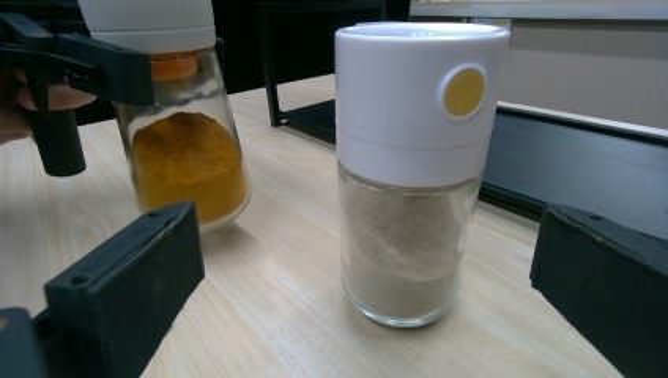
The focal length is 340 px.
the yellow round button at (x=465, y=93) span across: 0.014m.
